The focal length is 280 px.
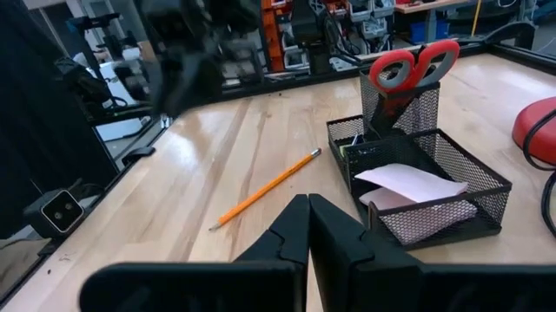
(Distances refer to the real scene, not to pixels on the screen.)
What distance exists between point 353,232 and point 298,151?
34.5 cm

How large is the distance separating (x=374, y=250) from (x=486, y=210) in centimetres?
23.3

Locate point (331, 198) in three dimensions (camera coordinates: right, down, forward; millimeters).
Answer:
(58, 45, 312)

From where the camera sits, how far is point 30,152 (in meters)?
1.658

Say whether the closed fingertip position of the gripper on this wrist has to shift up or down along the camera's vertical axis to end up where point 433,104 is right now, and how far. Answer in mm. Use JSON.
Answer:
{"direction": "up", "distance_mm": 73}

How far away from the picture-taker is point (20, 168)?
166.1 centimetres

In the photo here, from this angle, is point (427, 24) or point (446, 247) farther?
point (427, 24)

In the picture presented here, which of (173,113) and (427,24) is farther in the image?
(427,24)

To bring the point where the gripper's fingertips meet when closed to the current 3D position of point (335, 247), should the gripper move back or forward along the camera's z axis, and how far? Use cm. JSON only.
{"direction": "back", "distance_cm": 4.2}

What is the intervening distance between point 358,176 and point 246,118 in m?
0.349

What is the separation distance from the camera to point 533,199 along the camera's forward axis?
9.98 inches

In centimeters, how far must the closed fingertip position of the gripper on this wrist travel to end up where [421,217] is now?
16.4

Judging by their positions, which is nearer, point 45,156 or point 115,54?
point 45,156

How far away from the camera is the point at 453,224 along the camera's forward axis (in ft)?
0.766

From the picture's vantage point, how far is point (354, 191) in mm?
305

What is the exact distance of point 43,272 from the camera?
0.992 feet

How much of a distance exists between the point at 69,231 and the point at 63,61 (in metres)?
0.486

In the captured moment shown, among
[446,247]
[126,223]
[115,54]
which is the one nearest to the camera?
[446,247]

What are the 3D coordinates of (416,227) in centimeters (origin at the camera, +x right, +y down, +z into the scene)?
(11.3, 5.7, 22.9)

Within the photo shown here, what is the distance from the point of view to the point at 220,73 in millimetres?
328

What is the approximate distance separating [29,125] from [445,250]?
83.27 inches

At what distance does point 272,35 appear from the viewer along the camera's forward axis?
227.4 centimetres

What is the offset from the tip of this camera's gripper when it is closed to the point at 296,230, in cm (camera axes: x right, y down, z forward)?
(-0.6, 0.1, -3.5)

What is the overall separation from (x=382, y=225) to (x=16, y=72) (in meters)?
2.050

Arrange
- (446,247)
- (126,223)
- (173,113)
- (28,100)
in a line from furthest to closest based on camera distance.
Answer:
1. (28,100)
2. (126,223)
3. (173,113)
4. (446,247)

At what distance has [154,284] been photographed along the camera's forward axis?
3.5cm

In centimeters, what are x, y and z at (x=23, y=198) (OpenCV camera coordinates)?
(-156.3, 25.3, 171.4)
